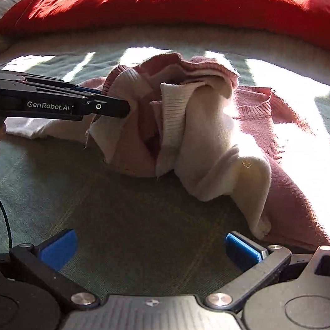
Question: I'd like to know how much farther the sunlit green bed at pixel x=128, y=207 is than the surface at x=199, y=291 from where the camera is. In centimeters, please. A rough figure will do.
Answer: 6 cm.

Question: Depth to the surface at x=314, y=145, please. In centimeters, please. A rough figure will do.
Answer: 26 cm.

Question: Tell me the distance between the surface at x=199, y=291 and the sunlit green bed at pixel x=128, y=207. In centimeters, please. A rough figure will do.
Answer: 12 cm.

